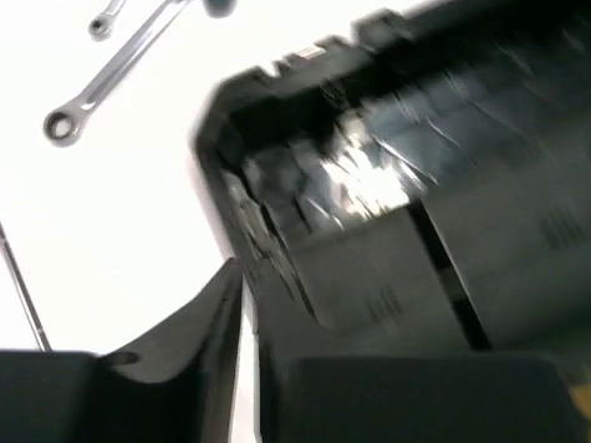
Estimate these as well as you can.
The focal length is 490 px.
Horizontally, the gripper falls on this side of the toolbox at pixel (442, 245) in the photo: left
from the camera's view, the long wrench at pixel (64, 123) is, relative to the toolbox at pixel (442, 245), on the left.
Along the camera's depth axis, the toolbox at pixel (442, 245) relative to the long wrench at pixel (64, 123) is closer.
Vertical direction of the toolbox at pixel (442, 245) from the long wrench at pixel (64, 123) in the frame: down
